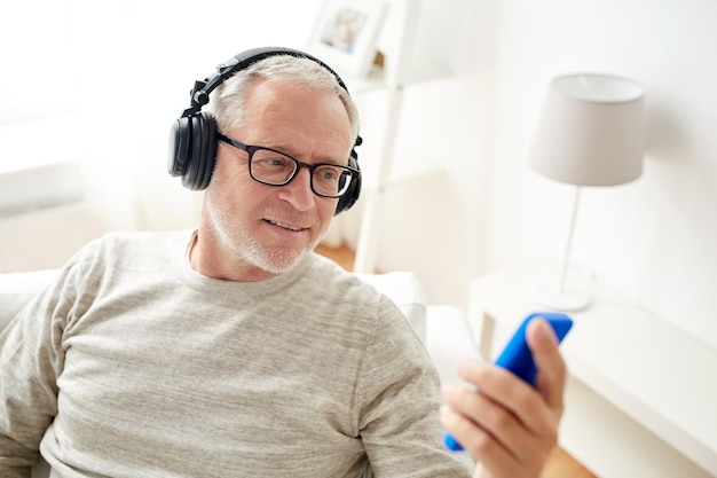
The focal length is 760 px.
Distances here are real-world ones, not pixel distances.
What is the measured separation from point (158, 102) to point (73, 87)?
289 millimetres

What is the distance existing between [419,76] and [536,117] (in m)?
0.43

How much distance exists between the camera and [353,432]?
127cm

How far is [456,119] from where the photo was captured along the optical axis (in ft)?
8.80

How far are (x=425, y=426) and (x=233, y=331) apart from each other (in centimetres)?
38

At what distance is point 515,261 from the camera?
257cm

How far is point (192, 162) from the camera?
1.34 m

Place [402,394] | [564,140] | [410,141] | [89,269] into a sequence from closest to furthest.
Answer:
[402,394] < [89,269] < [564,140] < [410,141]

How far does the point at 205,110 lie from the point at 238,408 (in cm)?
54

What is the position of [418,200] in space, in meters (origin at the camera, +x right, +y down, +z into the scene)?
(0.23, -0.15, 2.97)

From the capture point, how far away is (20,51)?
2424 mm

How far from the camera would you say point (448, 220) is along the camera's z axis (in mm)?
2861

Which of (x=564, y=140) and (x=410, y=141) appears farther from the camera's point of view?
(x=410, y=141)

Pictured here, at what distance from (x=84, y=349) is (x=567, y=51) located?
60.9 inches

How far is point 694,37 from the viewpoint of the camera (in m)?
1.85

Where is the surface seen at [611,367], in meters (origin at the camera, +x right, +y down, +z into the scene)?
(0.64, 0.33, 1.94)

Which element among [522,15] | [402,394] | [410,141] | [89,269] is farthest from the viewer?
[410,141]

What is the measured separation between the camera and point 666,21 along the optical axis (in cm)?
191

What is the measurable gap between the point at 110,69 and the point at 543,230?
1.47 meters

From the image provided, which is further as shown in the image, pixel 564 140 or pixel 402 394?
pixel 564 140

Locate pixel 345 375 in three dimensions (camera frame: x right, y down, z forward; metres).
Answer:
(-0.02, 0.23, 1.27)

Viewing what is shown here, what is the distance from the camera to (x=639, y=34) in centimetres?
198
